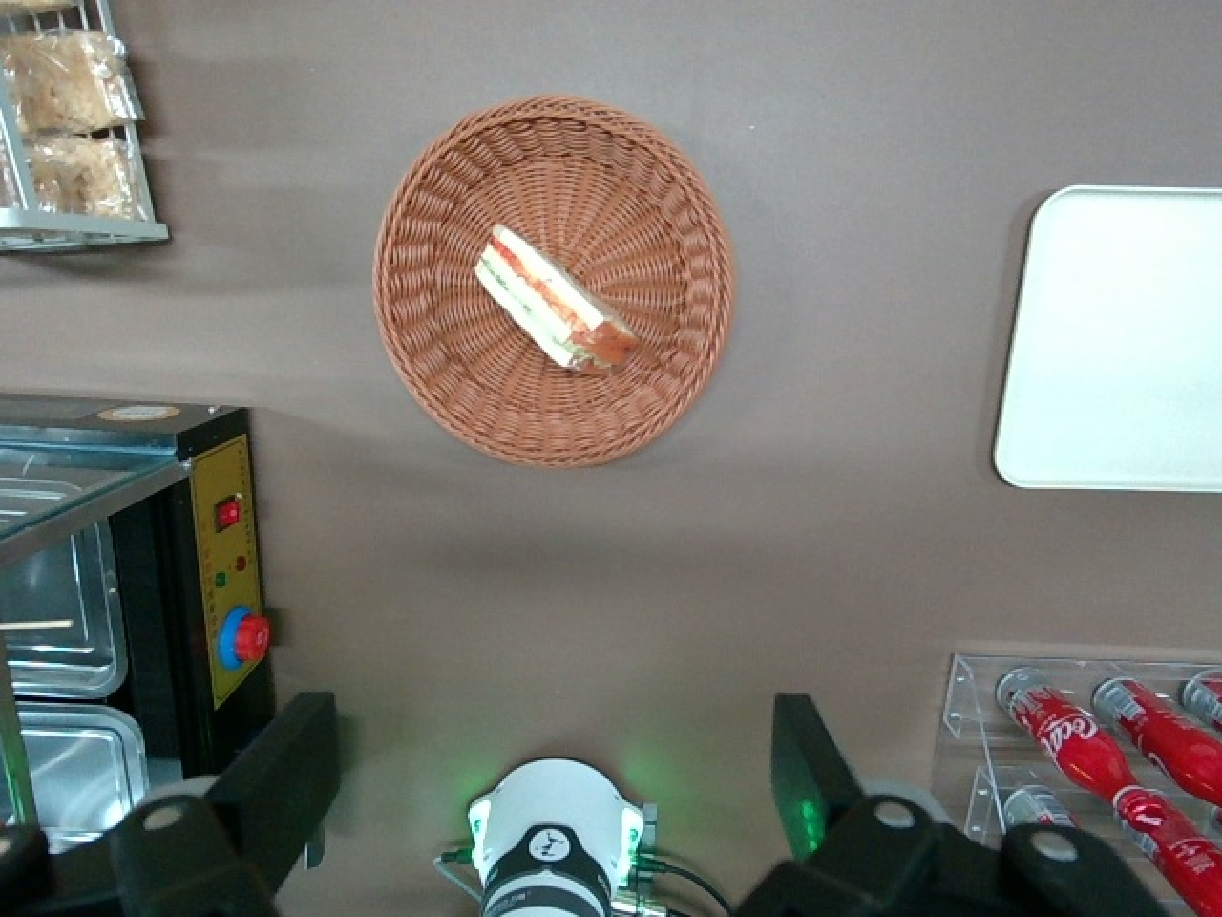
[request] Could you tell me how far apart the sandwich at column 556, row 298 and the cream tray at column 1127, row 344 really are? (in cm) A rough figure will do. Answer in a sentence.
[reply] The 3D distance between the sandwich at column 556, row 298 and the cream tray at column 1127, row 344 comes to 51 centimetres.
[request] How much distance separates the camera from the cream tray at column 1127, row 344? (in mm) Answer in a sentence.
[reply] Along the camera's viewing axis, the cream tray at column 1127, row 344 is 655 millimetres out.
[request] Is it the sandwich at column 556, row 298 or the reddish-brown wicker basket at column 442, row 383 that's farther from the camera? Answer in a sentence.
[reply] Of the two, the sandwich at column 556, row 298 and the reddish-brown wicker basket at column 442, row 383, the farther is the reddish-brown wicker basket.
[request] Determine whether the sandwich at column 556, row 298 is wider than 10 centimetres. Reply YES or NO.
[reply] NO
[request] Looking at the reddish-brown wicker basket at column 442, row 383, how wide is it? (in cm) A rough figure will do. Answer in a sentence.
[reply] The physical width of the reddish-brown wicker basket at column 442, row 383 comes out to 29 centimetres.
